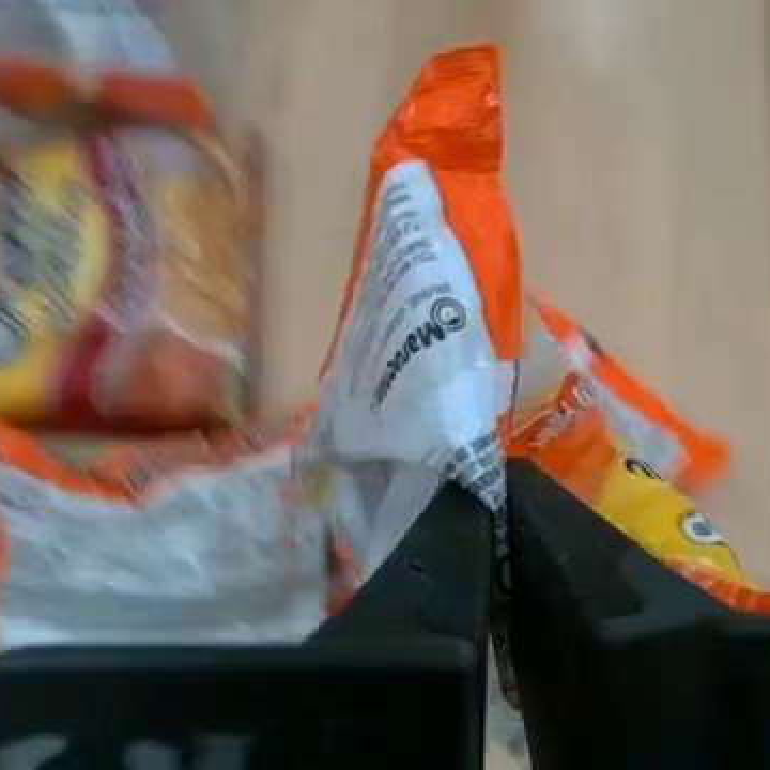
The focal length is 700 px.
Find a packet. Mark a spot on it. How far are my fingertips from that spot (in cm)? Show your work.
Where the fingertips would meet: at (486, 499), depth ≈ 10.9 cm
Packet: at (105, 345), depth ≈ 25.9 cm
Ahead = object depth - fingertip depth = 25.9 - 10.9 = 15.0 cm
Right of the fingertips ≈ -12.7 cm
Down from the fingertips ≈ -3.2 cm
Total distance = √(ahead² + right² + down²) = √(15.0² + (-12.7)² + (-3.2)²) = 19.9 cm
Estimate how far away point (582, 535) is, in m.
0.079
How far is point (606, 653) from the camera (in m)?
0.059
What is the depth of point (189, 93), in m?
0.309
